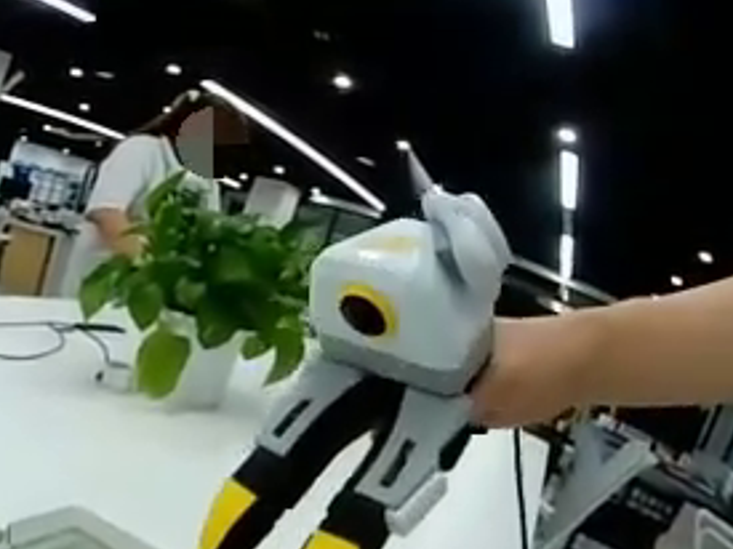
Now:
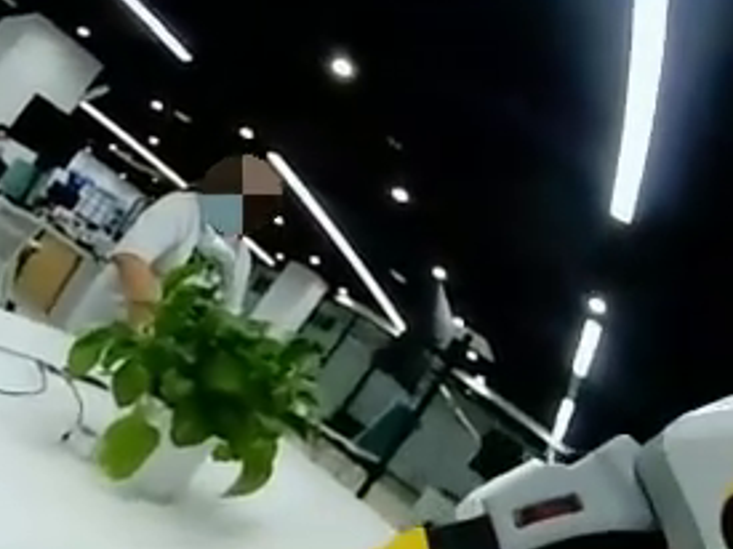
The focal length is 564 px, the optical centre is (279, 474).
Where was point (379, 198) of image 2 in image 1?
[323, 92]
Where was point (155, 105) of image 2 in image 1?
[75, 72]
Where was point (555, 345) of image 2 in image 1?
[537, 185]
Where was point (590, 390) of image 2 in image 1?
[581, 221]
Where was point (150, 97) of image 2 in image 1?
[67, 67]
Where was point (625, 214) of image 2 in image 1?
[567, 40]
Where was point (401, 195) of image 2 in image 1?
[344, 82]
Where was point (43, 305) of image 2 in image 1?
[32, 290]
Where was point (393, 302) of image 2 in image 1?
[367, 186]
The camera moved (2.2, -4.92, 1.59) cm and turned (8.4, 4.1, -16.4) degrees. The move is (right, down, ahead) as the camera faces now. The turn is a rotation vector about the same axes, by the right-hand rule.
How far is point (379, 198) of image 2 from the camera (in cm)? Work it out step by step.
Match in image 1: (323, 92)
Lens distortion: too large to triangulate
Estimated depth: about 449.5 cm
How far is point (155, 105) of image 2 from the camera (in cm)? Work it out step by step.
Match in image 1: (75, 72)
Lens distortion: too large to triangulate
Estimated depth: about 484.3 cm
